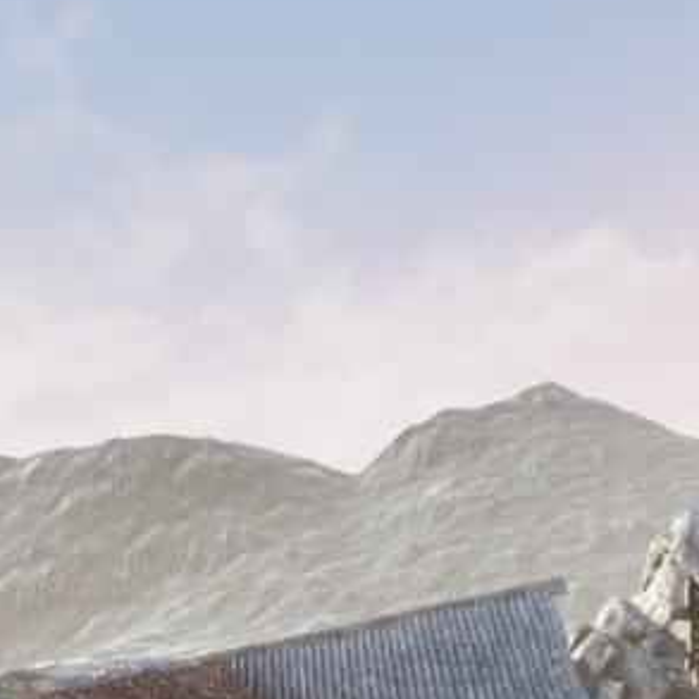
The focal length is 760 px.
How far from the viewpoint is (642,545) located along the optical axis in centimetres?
7631

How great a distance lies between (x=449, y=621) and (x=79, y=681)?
8.26 meters

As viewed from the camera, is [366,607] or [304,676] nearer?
[304,676]

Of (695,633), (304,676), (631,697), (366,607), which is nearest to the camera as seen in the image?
(304,676)

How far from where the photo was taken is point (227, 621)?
246 ft

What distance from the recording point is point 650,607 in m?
23.4

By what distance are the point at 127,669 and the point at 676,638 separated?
17.8 m

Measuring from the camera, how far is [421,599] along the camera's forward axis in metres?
71.2

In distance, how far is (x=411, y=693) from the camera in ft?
46.4

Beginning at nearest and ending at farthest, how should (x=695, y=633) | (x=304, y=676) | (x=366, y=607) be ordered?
(x=304, y=676), (x=695, y=633), (x=366, y=607)

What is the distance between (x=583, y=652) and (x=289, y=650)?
39.3ft

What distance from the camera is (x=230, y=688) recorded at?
552 inches

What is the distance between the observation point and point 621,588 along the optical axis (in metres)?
62.6

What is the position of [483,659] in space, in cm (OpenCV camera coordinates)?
(270, 638, 1441)

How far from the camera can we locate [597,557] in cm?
7385

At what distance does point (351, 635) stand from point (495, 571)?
62842 mm

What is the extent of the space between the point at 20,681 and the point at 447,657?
69.7 ft

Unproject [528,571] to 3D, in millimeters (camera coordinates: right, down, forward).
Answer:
(17885, 22879, 72934)

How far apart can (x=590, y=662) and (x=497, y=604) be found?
9705mm

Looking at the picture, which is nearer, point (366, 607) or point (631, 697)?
point (631, 697)

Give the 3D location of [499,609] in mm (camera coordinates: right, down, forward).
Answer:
(3213, 5696, 15448)

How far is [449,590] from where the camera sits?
72181 millimetres
